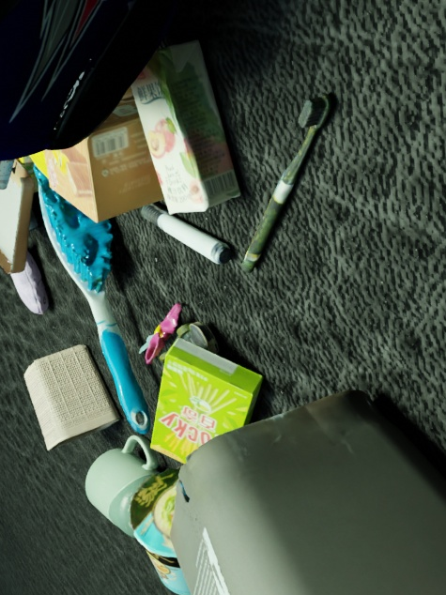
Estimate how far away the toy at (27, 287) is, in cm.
118.9
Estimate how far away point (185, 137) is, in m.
0.637
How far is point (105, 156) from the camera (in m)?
0.689
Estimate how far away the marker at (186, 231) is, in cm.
75.3
